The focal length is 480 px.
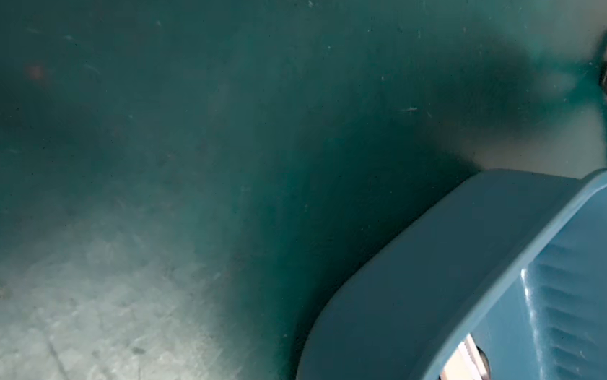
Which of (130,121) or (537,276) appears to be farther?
(537,276)

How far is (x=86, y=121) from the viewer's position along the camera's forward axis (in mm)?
137

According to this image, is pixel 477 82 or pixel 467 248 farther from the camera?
pixel 477 82

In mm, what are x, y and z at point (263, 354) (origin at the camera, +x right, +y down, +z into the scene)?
(-11, 51, 177)

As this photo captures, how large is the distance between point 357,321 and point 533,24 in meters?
0.16

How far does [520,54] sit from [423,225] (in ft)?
0.33

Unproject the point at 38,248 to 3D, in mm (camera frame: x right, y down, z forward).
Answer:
(-60, 12, 138)

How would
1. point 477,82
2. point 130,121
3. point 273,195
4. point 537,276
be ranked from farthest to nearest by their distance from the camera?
1. point 537,276
2. point 477,82
3. point 273,195
4. point 130,121

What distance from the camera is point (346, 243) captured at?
0.18 m

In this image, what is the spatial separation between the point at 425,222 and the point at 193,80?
93mm

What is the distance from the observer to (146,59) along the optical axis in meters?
0.14

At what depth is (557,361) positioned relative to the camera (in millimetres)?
265

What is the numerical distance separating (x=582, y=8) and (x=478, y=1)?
3.54 inches

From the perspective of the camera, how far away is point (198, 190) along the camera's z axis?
0.15 m

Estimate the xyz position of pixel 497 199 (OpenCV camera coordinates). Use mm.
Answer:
(72, 4, 170)

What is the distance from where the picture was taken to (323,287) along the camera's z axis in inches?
7.23

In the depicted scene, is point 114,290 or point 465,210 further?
point 465,210

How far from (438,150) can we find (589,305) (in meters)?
0.12

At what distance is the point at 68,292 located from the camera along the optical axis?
0.471 ft

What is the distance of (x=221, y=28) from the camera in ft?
0.48

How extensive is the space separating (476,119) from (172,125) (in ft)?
0.42

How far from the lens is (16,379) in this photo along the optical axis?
14.3 centimetres

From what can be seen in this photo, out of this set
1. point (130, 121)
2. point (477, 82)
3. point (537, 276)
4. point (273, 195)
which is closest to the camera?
point (130, 121)
